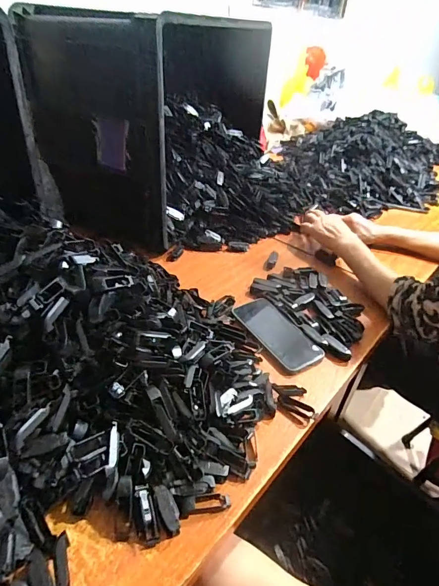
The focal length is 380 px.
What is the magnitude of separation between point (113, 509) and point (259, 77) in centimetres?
108.4

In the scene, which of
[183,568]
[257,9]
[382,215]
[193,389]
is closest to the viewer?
[183,568]

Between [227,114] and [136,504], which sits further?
[227,114]

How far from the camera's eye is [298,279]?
2.491 feet

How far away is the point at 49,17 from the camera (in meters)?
0.70

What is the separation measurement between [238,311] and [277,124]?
1.22 meters

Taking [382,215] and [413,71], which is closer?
[382,215]

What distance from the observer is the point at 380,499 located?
820 millimetres

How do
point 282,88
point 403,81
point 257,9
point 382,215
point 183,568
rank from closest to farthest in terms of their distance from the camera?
point 183,568, point 382,215, point 257,9, point 282,88, point 403,81

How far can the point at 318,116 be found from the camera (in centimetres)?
168.7

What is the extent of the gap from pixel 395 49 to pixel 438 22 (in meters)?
0.20

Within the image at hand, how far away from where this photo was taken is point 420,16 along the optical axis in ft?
5.88

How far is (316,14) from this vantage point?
1666 millimetres

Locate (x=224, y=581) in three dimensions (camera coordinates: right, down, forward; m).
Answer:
(0.006, 0.322, 0.424)

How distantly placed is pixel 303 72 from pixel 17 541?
1.95 m

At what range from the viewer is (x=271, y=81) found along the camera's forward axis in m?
1.68

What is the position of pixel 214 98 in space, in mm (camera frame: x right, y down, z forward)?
(-14, -541, 1059)

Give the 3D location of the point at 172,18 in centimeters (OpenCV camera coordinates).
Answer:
(-7.7, -44.7, 62.1)

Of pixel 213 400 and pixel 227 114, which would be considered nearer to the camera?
pixel 213 400

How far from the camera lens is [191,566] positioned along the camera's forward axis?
1.199 feet

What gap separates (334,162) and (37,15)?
93.1cm

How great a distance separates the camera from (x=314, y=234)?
0.86m

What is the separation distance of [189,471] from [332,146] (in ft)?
4.05
